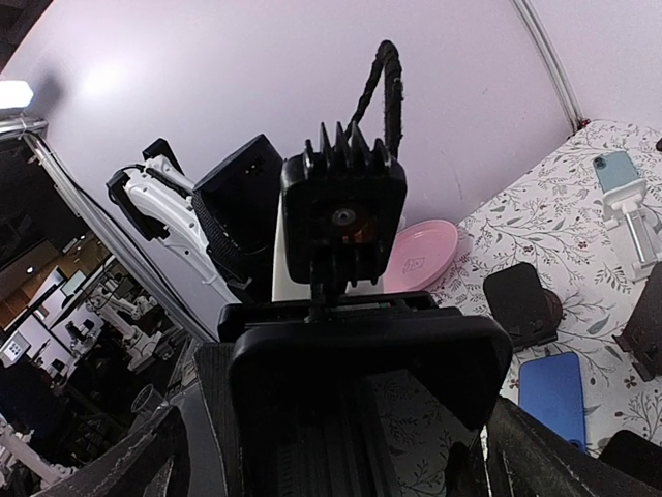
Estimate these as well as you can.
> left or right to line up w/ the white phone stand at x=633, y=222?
right
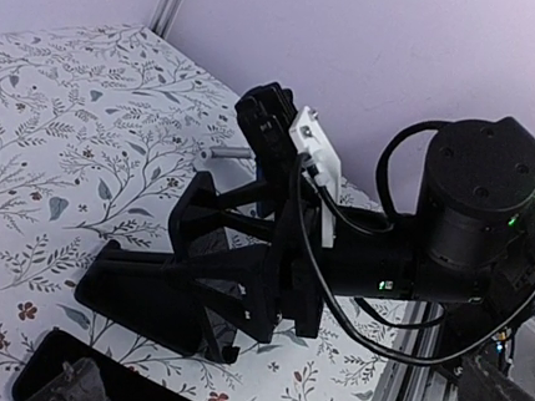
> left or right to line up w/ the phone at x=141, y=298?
left
